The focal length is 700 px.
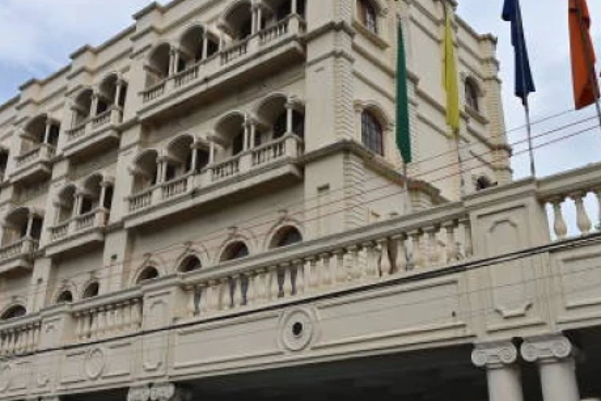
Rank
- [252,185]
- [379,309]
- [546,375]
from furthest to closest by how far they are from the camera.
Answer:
1. [252,185]
2. [379,309]
3. [546,375]

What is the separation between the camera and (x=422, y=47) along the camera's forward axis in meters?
23.4

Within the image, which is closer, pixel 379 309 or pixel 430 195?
pixel 379 309

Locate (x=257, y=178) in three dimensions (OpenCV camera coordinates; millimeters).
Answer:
(-1168, -593, 19069)

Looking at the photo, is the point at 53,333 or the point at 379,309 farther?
the point at 53,333

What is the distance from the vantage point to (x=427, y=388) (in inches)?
512

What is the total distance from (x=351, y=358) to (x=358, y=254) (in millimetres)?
1566

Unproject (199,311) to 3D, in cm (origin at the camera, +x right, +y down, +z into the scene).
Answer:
(-180, 197, 1275)

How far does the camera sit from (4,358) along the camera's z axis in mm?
16562

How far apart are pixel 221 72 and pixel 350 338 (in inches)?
513

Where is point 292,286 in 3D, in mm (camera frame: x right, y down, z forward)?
(-127, 1393, 11621)

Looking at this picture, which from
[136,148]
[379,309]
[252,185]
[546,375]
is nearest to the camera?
[546,375]

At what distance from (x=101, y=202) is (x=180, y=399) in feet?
43.3

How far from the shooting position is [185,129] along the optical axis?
2281cm

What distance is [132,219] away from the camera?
22.3m

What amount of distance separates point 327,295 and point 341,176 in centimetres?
720

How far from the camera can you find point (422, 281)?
31.8 ft

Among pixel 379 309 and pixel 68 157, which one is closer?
pixel 379 309

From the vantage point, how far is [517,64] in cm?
1308

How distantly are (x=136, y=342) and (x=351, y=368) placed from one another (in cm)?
448

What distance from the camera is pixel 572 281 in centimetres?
841

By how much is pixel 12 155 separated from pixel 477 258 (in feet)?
85.4

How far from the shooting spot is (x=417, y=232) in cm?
1028
